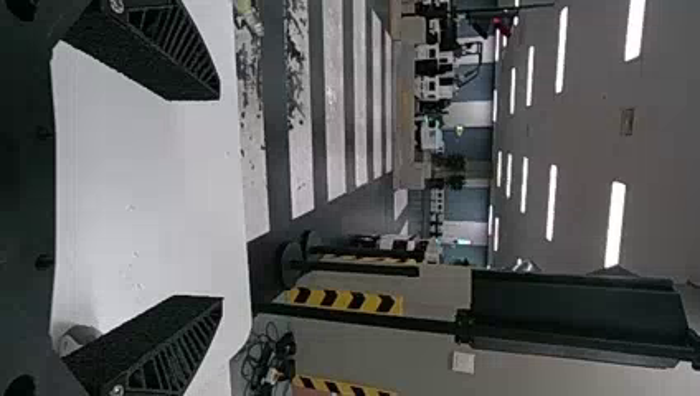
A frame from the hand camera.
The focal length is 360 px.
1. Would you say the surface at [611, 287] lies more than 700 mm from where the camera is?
yep
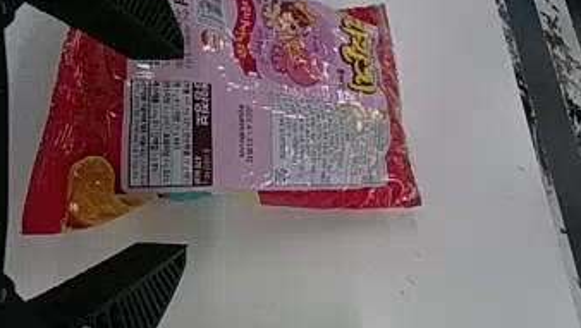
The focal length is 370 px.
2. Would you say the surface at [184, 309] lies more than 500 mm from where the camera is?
nope
